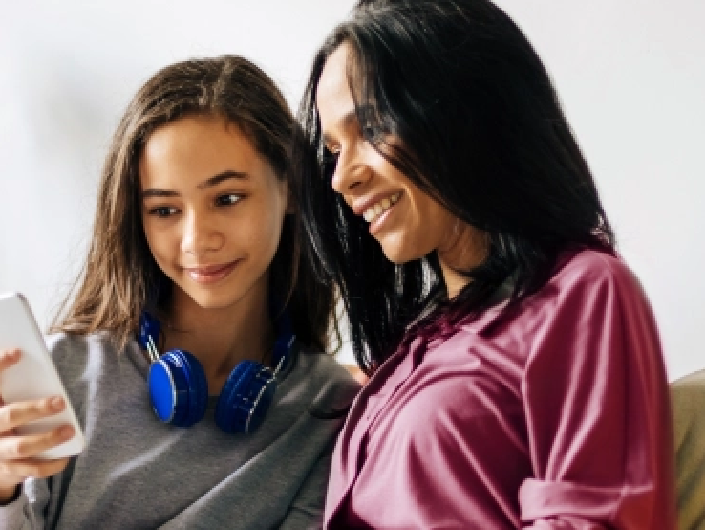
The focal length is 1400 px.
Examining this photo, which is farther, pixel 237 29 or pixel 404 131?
pixel 237 29

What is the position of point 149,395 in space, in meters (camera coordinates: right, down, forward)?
(-0.24, 0.15, 1.66)

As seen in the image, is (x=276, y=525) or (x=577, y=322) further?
(x=276, y=525)

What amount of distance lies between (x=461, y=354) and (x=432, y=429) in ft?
0.29

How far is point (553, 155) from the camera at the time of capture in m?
1.31

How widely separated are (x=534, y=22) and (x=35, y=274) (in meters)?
1.18

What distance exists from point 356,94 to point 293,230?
1.38 feet

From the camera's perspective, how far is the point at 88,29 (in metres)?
2.52

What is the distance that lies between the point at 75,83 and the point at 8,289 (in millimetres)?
417

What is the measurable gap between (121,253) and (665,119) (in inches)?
26.7

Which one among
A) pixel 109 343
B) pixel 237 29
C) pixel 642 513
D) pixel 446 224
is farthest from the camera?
pixel 237 29

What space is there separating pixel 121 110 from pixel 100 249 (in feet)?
2.61

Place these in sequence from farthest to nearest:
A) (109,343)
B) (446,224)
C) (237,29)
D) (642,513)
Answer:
(237,29) > (109,343) > (446,224) > (642,513)

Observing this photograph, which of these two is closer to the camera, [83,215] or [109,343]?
[109,343]

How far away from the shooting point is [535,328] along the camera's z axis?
128cm

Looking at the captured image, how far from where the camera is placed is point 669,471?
1212 mm

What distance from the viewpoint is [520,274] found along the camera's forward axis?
4.36 ft

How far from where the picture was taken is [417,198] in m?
1.35

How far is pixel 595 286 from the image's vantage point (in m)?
1.23

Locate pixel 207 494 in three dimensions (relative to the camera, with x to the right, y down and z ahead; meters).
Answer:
(-0.16, 0.26, 1.58)

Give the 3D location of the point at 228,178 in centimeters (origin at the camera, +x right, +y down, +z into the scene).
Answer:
(-15, -10, 163)

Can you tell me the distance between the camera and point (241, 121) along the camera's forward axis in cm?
167

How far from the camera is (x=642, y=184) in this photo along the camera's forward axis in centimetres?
172
